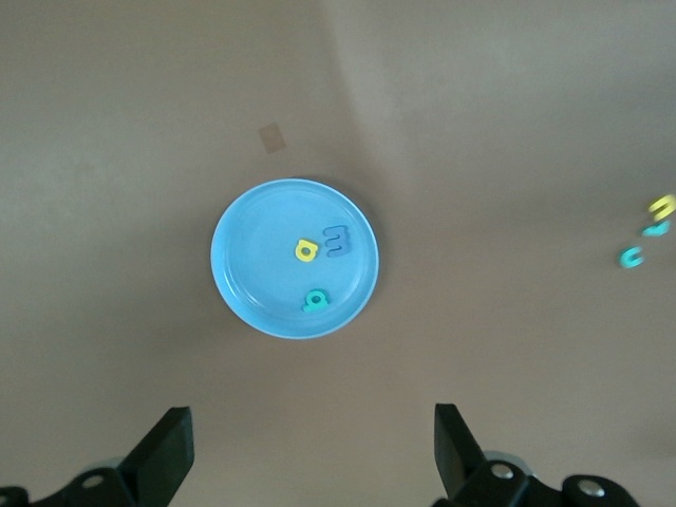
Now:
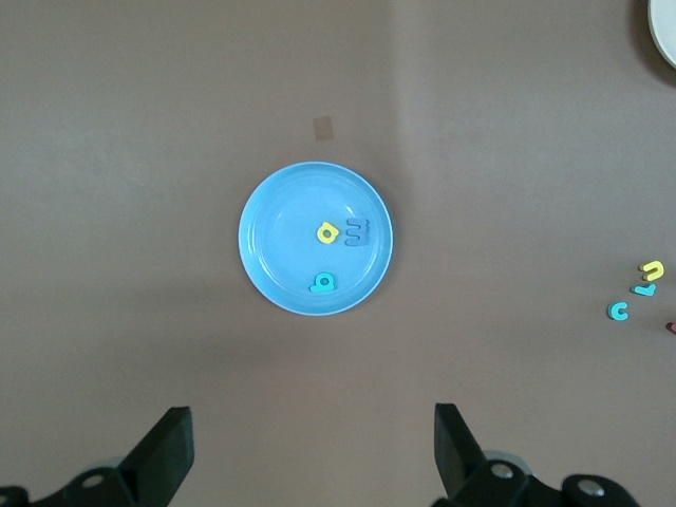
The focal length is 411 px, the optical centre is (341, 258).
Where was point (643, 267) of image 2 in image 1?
[652, 206]
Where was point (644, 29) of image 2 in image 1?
out of view
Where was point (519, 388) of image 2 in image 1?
[538, 355]
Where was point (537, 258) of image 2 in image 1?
[535, 222]
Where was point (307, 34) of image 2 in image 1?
[225, 33]
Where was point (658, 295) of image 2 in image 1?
[673, 230]
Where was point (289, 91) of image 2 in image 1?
[224, 105]
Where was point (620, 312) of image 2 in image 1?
[634, 257]
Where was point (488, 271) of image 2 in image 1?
[485, 248]
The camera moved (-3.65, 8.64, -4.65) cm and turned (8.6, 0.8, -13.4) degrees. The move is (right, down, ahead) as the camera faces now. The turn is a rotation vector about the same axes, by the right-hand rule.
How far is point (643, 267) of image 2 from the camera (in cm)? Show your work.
Match in image 1: (652, 206)
Lens distortion: small
Without the rotation = (652, 206) rotated by (-8.6, -0.8, 13.4) degrees = (641, 340)
Shift in y = 340 - 267 = 73 px
Pixels from centre = 340 - 258 = 82 px
Depth = (focal length * move down - pixels from centre * move ahead) / shift = (411 * 8.64 - 82 * (-4.65)) / 73 = (3551.04 - (-381.3)) / 73 = 3932.34 / 73 = 53.9 cm
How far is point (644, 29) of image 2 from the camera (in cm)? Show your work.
Match in image 1: out of view, so can't triangulate
Depth by eye ~ 50.5 cm
